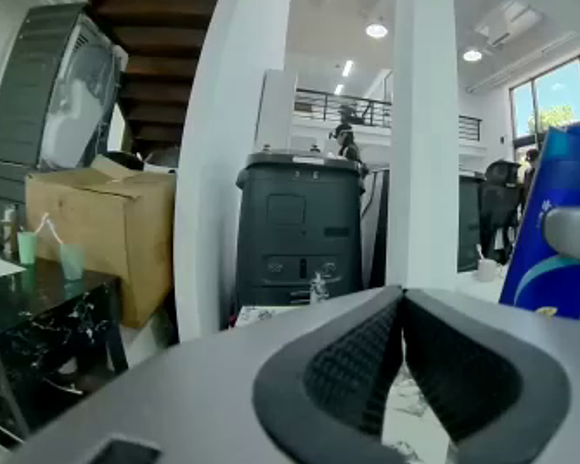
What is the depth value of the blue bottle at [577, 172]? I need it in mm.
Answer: roughly 79 mm
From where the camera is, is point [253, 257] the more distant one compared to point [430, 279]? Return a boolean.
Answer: true
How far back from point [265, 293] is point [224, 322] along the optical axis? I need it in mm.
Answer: roughly 336 mm
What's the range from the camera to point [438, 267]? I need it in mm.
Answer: roughly 856 mm
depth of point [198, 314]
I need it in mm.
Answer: roughly 1129 mm
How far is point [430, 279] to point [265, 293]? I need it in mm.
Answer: roughly 678 mm
